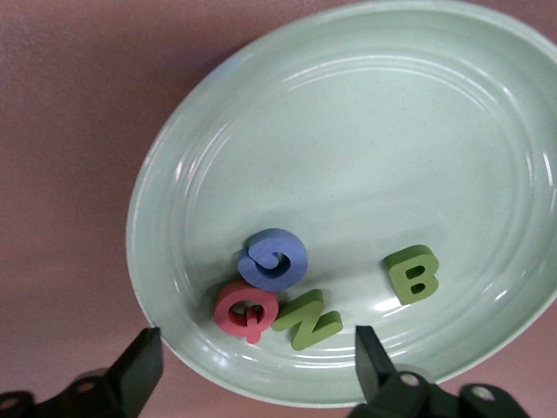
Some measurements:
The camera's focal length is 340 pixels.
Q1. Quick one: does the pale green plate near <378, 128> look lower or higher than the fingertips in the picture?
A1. higher

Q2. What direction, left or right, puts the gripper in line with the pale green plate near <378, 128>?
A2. right

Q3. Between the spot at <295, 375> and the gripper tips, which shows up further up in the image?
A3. the gripper tips

